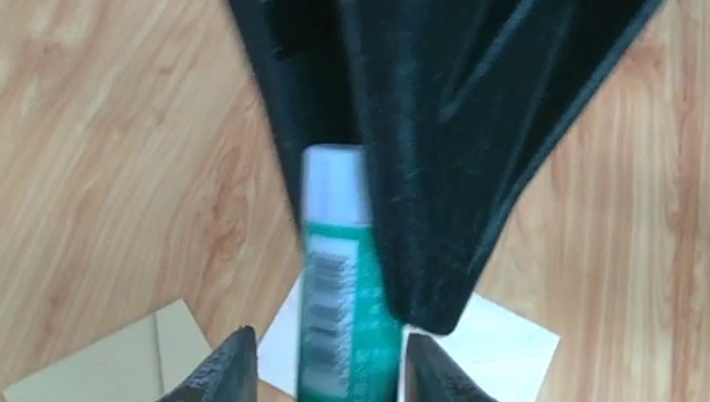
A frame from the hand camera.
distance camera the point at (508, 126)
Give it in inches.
Somewhere near 4.7 in.
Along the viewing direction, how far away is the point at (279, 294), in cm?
Somewhere near 42.6 cm.
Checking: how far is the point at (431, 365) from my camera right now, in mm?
Around 122 mm.
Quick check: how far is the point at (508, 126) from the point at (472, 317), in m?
I get 0.333 m.
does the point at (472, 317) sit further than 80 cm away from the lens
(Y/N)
N.
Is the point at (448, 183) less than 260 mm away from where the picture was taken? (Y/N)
Y.
